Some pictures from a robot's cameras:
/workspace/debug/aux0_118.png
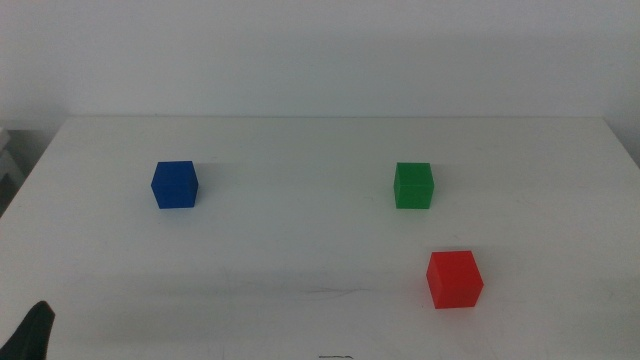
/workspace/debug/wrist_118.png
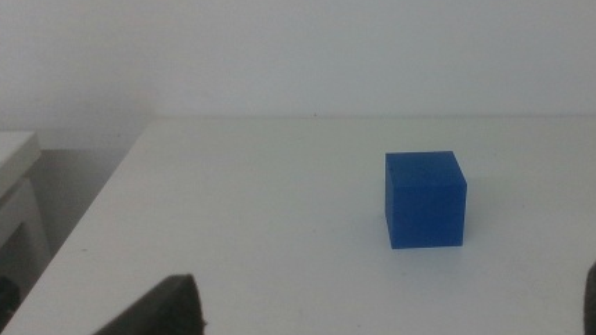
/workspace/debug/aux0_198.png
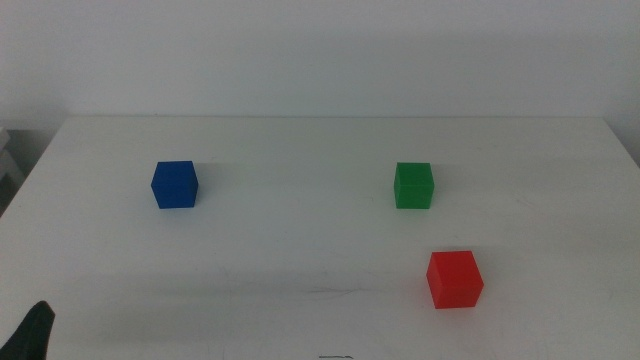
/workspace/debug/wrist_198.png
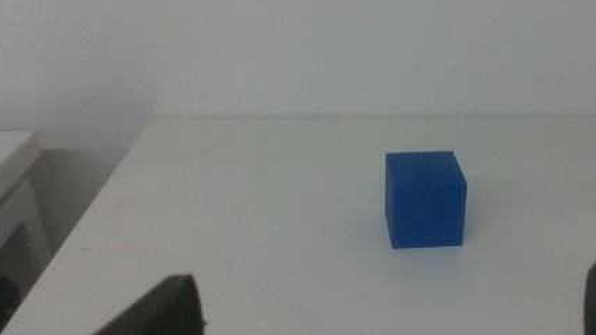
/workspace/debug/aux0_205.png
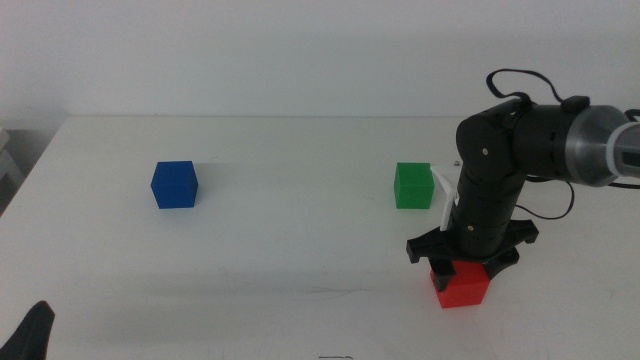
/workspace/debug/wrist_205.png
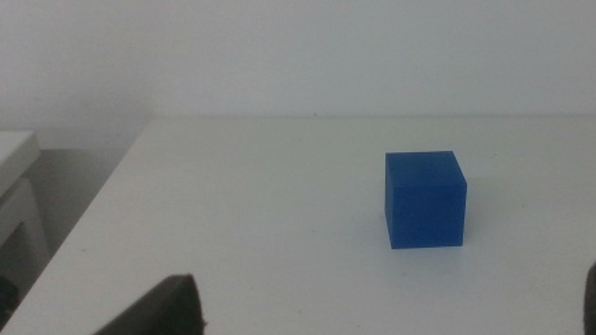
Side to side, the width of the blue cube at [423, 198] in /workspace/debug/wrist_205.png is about 5 cm.
